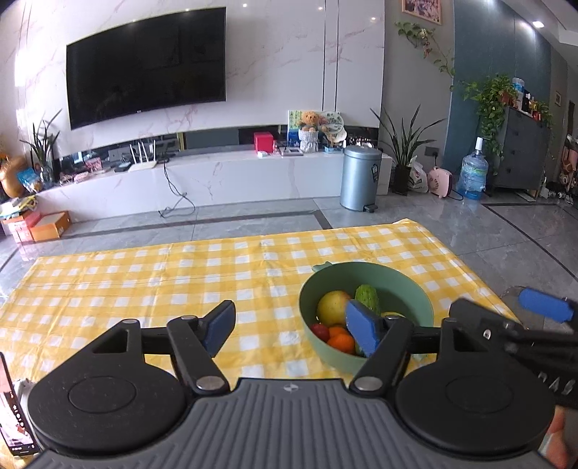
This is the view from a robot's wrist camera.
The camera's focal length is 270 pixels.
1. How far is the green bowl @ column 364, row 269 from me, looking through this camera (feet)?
1.5
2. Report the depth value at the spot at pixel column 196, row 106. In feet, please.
5.4
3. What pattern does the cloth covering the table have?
Yellow and white checks
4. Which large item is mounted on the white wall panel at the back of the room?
A large black television is mounted on the white wall panel.
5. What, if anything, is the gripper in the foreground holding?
The gripper does not appear to be holding anything.
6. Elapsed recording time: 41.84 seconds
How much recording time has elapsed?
The elapsed recording time is 41.84 seconds.
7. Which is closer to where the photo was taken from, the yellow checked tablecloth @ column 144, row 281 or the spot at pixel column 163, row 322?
spot at pixel column 163, row 322
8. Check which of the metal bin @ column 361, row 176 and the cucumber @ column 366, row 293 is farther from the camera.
metal bin
